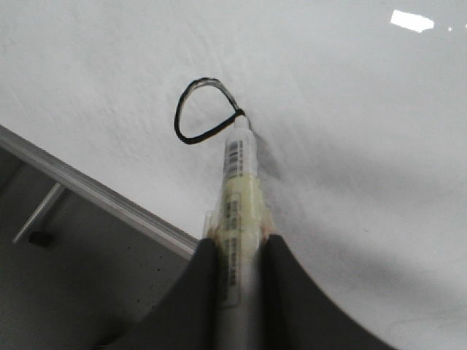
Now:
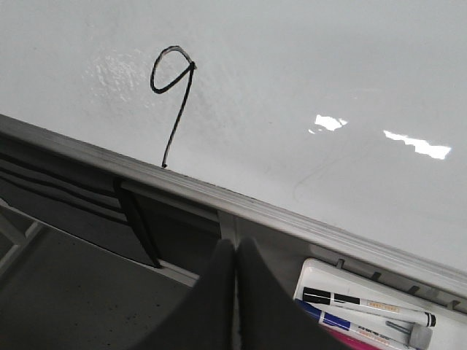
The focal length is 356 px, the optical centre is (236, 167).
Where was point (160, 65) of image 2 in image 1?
[189, 104]
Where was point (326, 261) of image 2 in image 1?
hidden
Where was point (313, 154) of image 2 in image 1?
[434, 293]
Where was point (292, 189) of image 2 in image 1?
[387, 323]
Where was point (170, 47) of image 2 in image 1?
[204, 79]
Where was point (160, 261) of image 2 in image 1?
hidden
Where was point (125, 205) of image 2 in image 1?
hidden
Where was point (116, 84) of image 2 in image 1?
[126, 117]
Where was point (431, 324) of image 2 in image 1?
out of view
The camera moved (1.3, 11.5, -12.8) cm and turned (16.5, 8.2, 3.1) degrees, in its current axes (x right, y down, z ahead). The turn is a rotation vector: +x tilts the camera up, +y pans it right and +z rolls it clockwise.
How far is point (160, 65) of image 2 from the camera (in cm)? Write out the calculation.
Same point in image 1: (189, 104)
Lens distortion: small
With the camera's turn undone = (189, 104) rotated by (-16.5, -8.2, -3.1) degrees = (135, 211)
Shift in y = 211 - 65 = 146 px
Pixels from centre = 211 - 167 = 44 px
Depth = (focal length · move down - pixels from centre · move ahead) / shift = (356 · 11.5 - 44 · (-12.8)) / 146 = (4094 - (-563.2)) / 146 = 4657.2 / 146 = 31.9 cm
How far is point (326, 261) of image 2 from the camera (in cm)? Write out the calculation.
Same point in image 1: hidden, so can't triangulate
Depth by eye ≈ 42.5 cm
